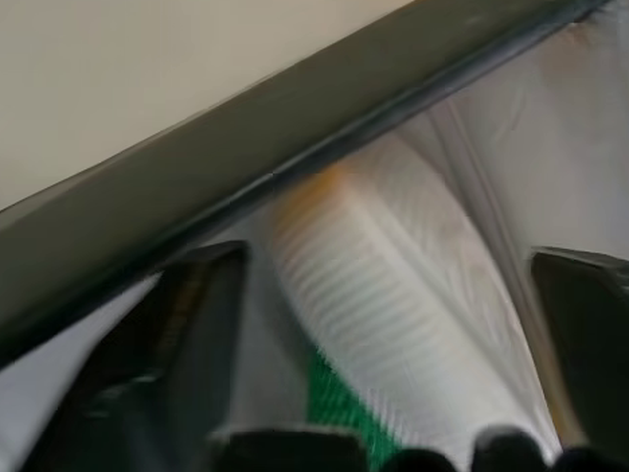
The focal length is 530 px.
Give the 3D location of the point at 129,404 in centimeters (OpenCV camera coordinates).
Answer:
(-2.2, 2.0, 6.5)

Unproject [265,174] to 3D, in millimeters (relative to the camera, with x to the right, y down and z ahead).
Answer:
(-6, -7, 65)

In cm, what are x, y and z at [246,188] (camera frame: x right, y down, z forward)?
(-0.8, -0.6, 6.5)

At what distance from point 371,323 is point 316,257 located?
0.61 inches

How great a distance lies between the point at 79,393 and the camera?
0.209 feet

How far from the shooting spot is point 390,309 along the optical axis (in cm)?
9.3

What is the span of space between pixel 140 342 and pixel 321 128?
0.035 metres

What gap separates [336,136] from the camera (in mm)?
67

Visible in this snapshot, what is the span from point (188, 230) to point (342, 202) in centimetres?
2.9

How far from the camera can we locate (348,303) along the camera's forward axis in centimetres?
9.4

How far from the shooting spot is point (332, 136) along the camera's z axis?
0.220 ft

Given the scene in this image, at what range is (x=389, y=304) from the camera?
0.093m

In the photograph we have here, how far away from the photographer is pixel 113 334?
0.230 feet

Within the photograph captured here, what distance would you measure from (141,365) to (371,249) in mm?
41

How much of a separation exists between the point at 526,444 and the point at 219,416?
0.050m

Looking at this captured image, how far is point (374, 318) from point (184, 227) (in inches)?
1.63

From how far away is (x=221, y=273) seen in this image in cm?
8.5

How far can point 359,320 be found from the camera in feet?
0.311
